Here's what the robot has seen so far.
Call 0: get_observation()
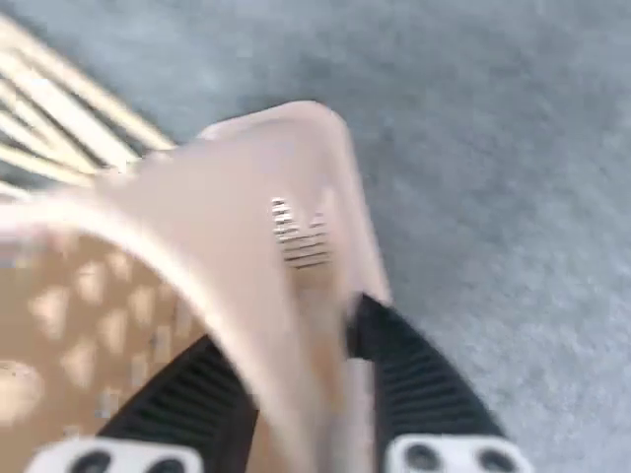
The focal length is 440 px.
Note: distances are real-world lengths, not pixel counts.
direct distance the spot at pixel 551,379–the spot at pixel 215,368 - 0.219 m
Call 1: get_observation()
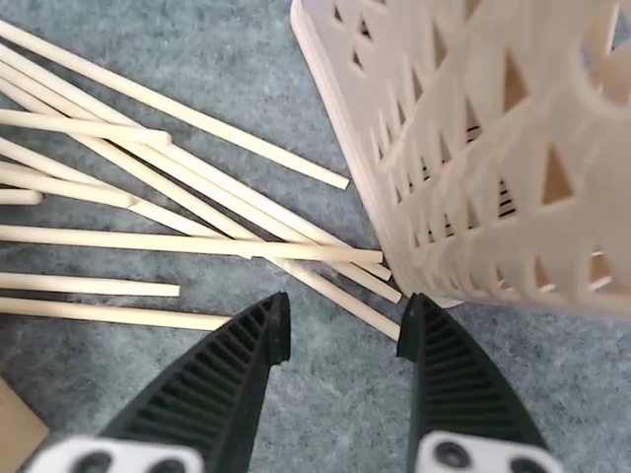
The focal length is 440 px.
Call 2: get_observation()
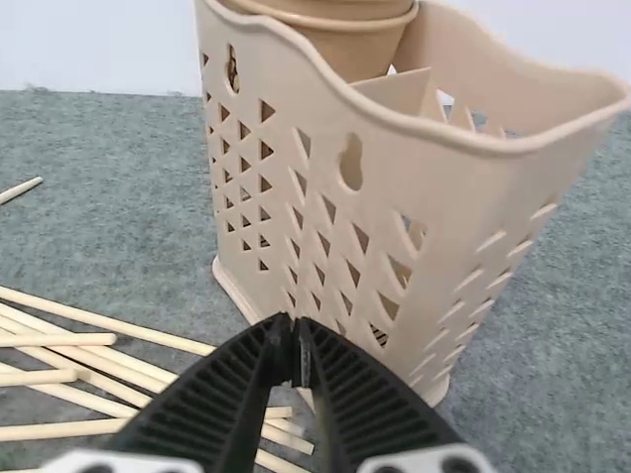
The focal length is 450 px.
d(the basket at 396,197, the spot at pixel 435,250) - 0.017 m
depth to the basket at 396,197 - 0.115 m
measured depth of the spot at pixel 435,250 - 0.116 m
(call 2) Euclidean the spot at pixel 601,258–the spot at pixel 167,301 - 0.289 m
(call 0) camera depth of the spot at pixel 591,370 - 0.250 m
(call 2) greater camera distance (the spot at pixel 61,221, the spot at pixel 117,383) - the spot at pixel 61,221
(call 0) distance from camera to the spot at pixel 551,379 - 0.250 m
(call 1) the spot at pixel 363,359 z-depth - 0.165 m
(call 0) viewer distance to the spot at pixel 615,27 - 0.197 m
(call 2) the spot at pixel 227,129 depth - 0.183 m
